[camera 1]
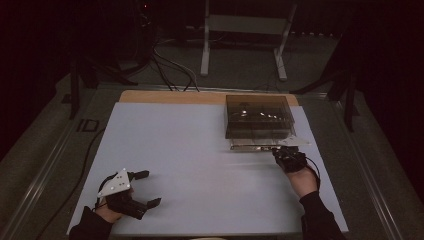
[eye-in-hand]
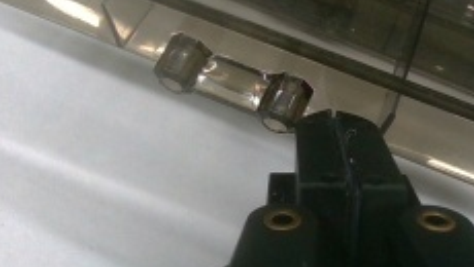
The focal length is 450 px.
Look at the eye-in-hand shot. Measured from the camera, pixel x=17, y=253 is 16.2 cm away.
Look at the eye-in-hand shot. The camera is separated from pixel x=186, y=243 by 16.4 cm.
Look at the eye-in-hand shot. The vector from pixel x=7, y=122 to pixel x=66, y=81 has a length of 2.8 cm.
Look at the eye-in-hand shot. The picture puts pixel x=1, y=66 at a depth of 19.9 cm.
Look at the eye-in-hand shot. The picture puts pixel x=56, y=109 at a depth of 18.9 cm.
